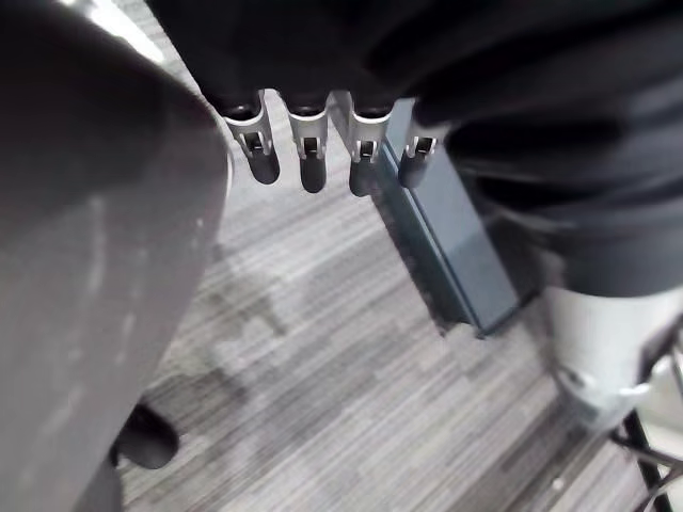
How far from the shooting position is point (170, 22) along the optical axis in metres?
0.065

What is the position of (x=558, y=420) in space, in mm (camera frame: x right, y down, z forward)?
(508, 383, 802)

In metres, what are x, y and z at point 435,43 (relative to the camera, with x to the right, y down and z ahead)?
(0.015, -0.038, 0.057)

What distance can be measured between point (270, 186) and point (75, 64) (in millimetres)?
515

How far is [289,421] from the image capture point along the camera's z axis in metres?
0.590

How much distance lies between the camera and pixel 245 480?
56.1 cm

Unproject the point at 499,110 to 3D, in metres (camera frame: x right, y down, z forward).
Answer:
(0.028, -0.029, 0.062)

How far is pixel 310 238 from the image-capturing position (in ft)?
2.026

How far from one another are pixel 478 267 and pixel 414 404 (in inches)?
12.19

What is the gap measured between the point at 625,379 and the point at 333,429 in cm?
58.3

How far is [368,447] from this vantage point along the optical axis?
2.083ft

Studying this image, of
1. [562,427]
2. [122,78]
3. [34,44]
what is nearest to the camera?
[34,44]

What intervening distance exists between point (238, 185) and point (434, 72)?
1.862 ft

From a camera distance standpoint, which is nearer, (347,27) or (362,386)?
(347,27)

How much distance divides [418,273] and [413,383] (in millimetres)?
228

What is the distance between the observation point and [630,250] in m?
0.073

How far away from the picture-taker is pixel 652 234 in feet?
0.222

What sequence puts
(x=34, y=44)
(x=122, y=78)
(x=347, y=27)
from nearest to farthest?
(x=347, y=27) < (x=34, y=44) < (x=122, y=78)

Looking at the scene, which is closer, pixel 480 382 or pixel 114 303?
pixel 114 303

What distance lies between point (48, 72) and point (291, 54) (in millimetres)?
73

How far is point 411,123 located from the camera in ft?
0.391

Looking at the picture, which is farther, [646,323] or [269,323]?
[269,323]

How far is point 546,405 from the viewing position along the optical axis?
0.792 meters
